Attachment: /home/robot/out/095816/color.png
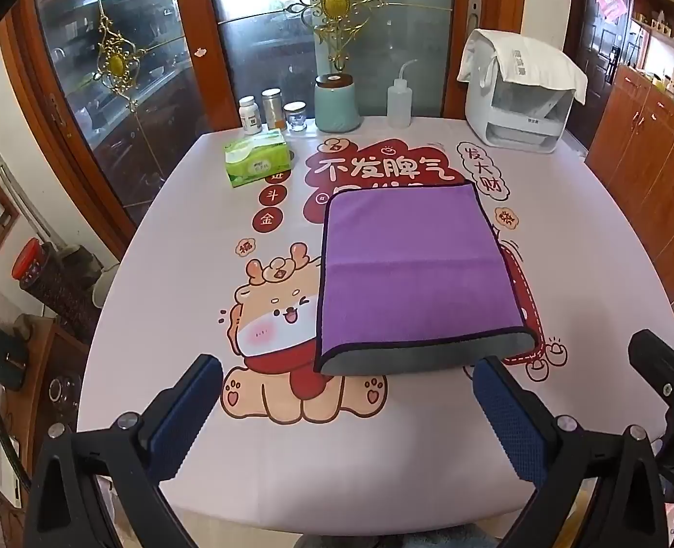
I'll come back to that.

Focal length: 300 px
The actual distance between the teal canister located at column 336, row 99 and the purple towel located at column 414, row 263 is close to 447 mm.
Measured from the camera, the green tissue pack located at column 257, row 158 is 554 mm away.
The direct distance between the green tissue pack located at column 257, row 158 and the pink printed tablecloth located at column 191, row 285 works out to 281 mm.
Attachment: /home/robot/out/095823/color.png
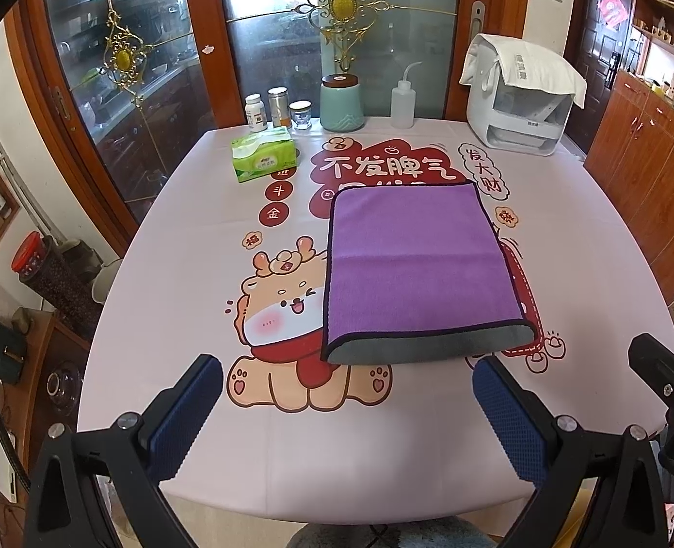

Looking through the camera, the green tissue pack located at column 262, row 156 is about 565 mm away.
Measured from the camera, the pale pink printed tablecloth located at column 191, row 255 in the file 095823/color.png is 486 mm away.
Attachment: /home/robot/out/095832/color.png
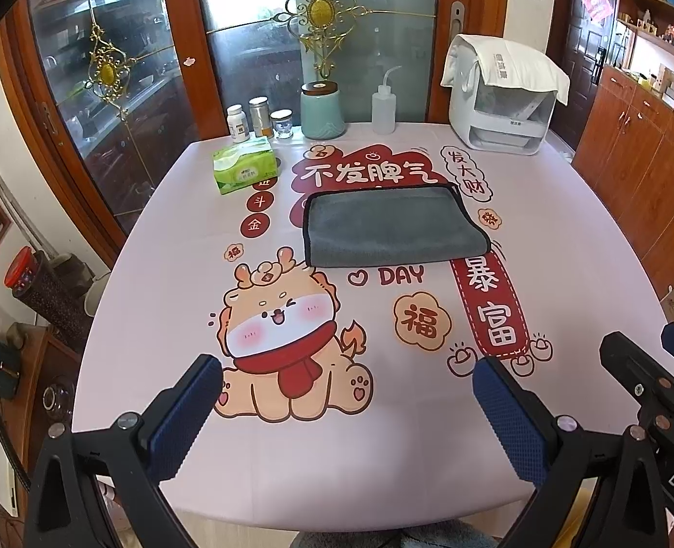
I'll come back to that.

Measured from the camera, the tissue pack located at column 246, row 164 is 564 mm away.
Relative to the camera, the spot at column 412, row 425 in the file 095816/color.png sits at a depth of 310 mm.
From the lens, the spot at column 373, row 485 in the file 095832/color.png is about 276 mm away.
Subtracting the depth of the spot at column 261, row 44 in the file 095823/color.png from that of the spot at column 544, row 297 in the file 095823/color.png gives -208 mm.
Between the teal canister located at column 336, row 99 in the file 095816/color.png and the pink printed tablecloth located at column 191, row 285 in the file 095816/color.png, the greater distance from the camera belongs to the teal canister.
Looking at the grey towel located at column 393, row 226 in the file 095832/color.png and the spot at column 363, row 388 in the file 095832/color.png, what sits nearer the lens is the spot at column 363, row 388 in the file 095832/color.png.
